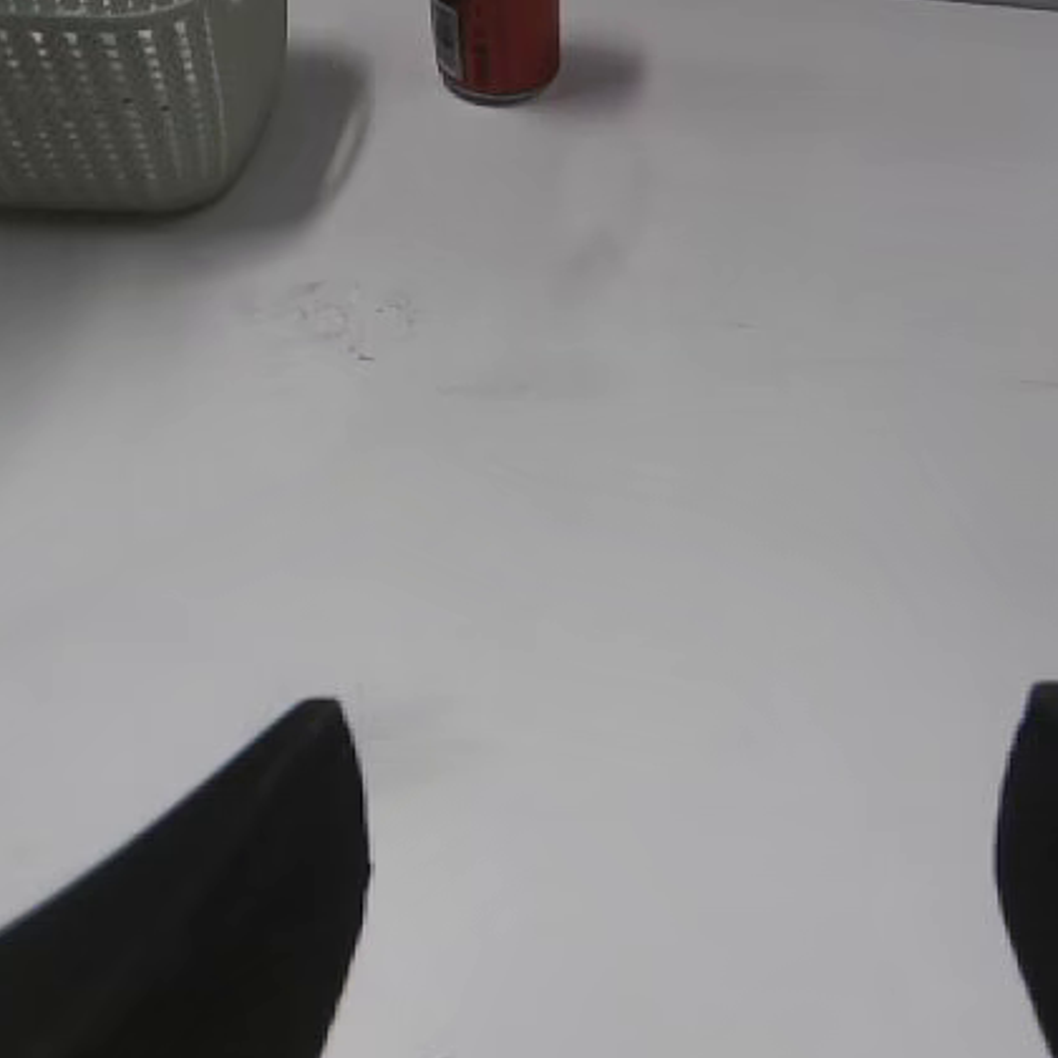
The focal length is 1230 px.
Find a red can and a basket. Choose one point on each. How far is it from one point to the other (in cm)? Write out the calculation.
Red can: at (500, 34), depth ~ 51.9 cm
Basket: at (46, 91), depth ~ 42.0 cm
Gap across the image ~ 14.9 cm
Depth gap = 51.9 - 42.0 = 9.9 cm
Straight-line distance = sqrt(gap across the image**2 + depth gap**2) = sqrt(14.9**2 + 9.9**2) = 17.9 cm
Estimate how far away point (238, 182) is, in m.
0.497
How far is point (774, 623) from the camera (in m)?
0.383
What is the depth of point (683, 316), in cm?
46.8
